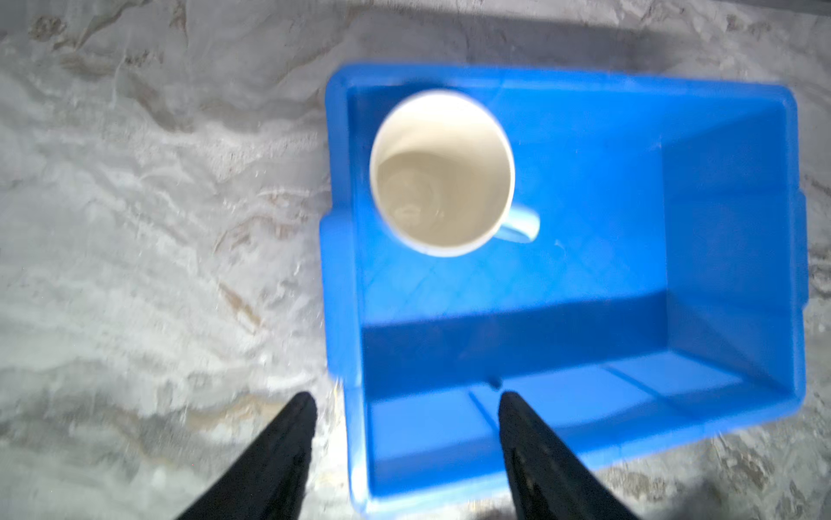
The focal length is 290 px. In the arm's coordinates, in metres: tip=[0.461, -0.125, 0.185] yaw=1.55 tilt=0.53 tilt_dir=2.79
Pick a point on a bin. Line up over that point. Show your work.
Bin: pixel (630, 225)
Spot straight below the gripper: (371, 312)
Error right in the image: about 0.276 m
Error up in the image: about 0.075 m
Image right, in the arm's axes = (cos(yaw), sin(yaw)) = (cos(1.55), sin(1.55)) = (0.021, 1.000)
Image up, in the arm's axes = (-sin(yaw), cos(yaw)) = (-1.000, 0.021)
Move = error right * image right + error up * image up = 0.276 * (0.021, 1.000) + 0.075 * (-1.000, 0.021) = (-0.069, 0.278) m
Target = tip + move = (0.461, -0.125) + (-0.069, 0.278) = (0.392, 0.153) m
Length of the move = sqrt((-0.069)^2 + 0.278^2) = 0.286 m
Lined up before the move (within 0.02 m)? 0.286 >= 0.02, so no
